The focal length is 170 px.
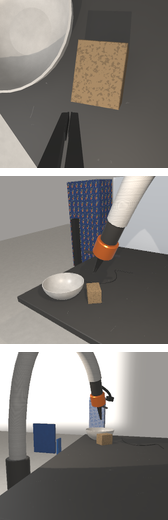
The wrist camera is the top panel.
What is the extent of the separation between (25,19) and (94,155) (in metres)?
0.235

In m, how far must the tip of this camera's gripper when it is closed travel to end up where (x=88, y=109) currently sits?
0.145

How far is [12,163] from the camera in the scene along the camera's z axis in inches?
47.17

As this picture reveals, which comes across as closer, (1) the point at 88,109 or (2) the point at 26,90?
(1) the point at 88,109

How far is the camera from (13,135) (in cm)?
119.2

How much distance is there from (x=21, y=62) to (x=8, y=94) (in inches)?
2.38

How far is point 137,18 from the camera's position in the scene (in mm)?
226

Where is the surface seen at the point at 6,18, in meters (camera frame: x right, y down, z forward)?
(-0.126, -0.106, 0.276)

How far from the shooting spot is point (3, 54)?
0.273 m

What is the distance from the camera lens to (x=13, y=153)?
1.195 metres

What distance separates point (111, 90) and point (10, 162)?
1.284 meters

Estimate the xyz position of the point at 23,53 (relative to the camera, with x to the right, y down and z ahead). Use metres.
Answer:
(-0.096, -0.050, 0.271)

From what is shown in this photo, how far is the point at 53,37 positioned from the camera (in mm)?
255

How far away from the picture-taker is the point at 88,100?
18.8cm

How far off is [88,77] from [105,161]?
13.4 cm

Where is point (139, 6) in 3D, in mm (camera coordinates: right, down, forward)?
(74, -104, 225)

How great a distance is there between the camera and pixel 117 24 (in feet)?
0.767

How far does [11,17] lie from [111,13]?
0.162 m

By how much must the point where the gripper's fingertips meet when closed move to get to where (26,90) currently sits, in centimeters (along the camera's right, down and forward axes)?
(-8.4, -0.9, 17.0)

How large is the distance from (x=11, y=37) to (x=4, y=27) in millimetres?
21

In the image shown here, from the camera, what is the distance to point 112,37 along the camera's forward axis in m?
0.236
